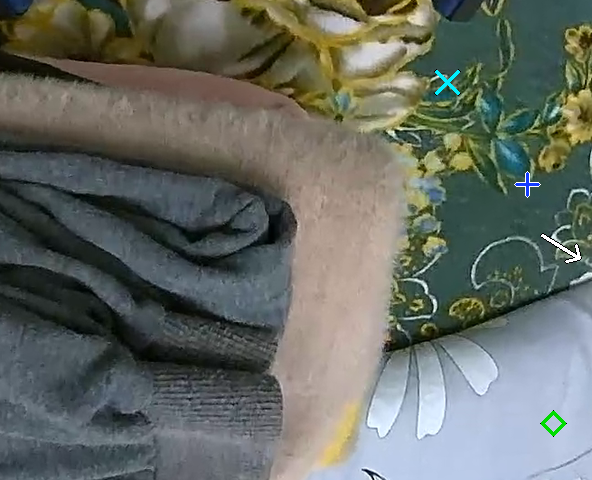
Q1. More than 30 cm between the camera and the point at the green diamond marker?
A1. yep

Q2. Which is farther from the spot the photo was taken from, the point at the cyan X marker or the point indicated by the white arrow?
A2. The point indicated by the white arrow, it's more distant.

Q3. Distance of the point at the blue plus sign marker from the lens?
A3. It's about 40.9 cm away.

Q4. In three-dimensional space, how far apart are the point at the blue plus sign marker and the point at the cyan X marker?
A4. Around 11.4 cm.

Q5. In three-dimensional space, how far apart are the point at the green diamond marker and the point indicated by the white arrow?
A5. It comes to 15.6 cm.

